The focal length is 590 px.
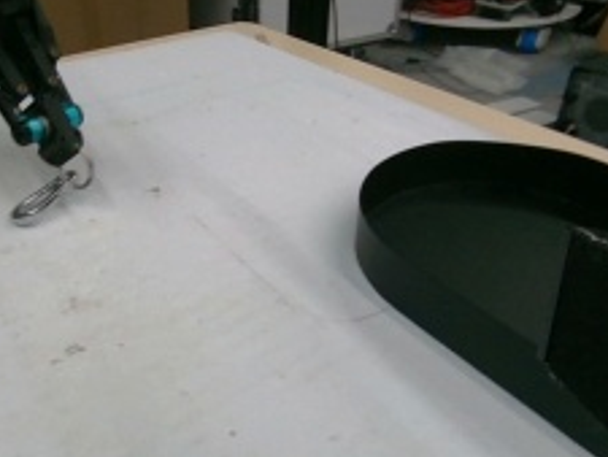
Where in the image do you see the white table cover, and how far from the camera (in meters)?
(193, 309), 0.280 meters

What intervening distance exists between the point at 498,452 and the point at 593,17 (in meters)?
3.271

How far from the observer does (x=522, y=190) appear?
0.379 meters

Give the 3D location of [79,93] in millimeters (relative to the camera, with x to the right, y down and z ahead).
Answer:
(-207, -126, 518)

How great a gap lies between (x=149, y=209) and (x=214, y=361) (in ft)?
0.438

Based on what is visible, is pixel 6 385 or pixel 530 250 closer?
pixel 6 385

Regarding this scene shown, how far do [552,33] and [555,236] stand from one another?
3063 millimetres

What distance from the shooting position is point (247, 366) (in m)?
0.253

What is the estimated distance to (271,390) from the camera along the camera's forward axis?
9.55 inches

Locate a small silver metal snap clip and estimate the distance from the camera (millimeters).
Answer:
(41, 196), 350 millimeters

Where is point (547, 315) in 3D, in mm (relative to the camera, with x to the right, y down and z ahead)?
(110, 40, 294)

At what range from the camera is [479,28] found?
2.989 meters

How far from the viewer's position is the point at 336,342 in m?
0.269

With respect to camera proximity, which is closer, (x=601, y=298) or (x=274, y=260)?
(x=601, y=298)

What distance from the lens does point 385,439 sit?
22.8 cm

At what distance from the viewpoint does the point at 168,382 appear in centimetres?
24.1

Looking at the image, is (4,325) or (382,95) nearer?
(4,325)

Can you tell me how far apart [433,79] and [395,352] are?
7.866 feet

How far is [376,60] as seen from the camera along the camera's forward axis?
2.717 meters
